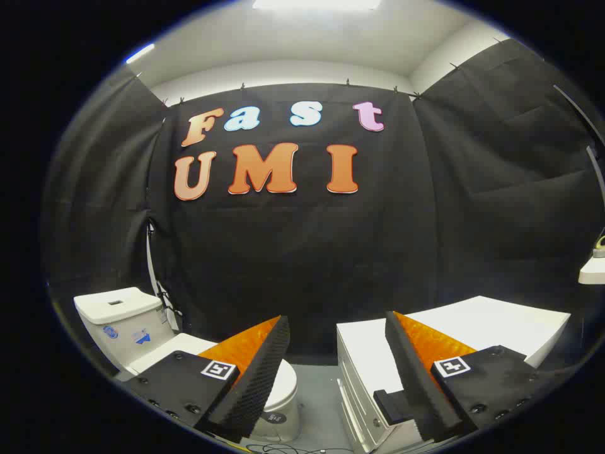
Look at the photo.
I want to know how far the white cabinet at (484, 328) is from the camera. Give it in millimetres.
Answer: Somewhere near 273 millimetres.
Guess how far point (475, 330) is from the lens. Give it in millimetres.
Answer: 279 millimetres, roughly.
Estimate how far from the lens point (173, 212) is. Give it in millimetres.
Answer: It's 1175 millimetres away.
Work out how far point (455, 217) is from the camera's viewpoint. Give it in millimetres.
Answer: I'd estimate 884 millimetres.
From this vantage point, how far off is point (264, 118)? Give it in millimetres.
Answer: The camera is 1121 millimetres from point (264, 118).
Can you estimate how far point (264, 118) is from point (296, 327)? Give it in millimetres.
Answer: ~1456 millimetres
